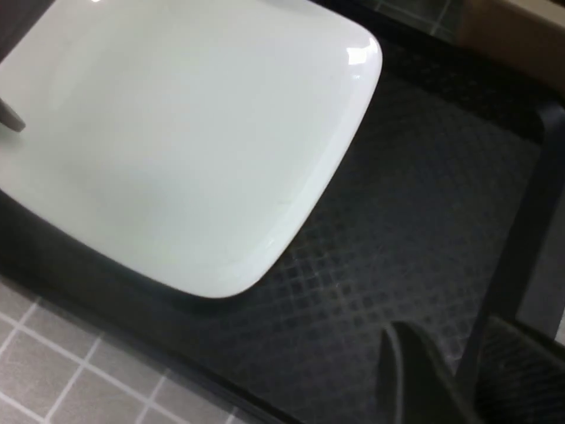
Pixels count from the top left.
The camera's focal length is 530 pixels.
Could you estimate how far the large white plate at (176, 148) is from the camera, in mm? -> 375 mm
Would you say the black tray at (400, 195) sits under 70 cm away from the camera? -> yes
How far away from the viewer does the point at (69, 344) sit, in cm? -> 33.0 cm
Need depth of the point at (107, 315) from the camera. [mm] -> 334 mm
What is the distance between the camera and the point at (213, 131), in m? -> 0.381 m
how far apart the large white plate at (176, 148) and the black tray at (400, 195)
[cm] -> 16.2 cm
